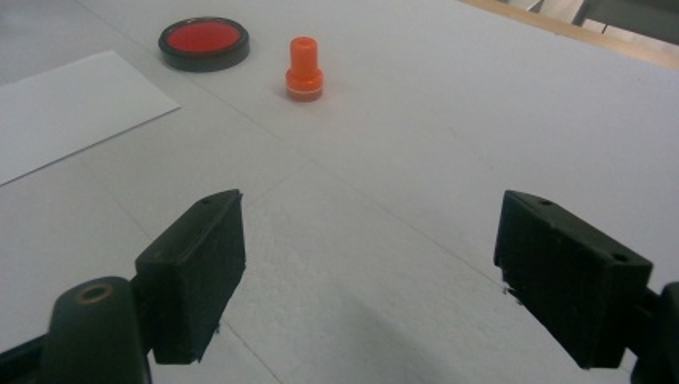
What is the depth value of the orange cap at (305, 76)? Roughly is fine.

Estimated at 23 cm.

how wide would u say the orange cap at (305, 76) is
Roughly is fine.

It measures about 2 cm.

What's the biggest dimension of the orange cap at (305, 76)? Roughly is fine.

It comes to about 4 cm.

